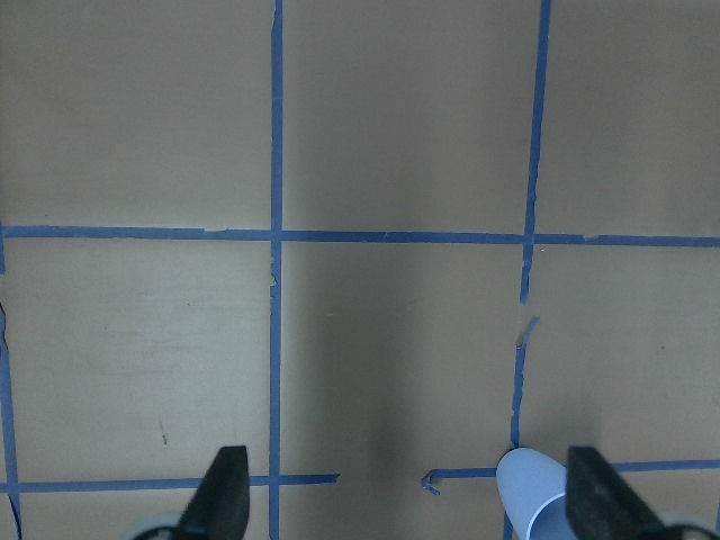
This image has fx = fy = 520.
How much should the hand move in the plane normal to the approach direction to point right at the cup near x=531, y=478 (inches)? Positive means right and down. (5.4, 6.3)
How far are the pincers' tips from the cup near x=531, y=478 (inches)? 14.2
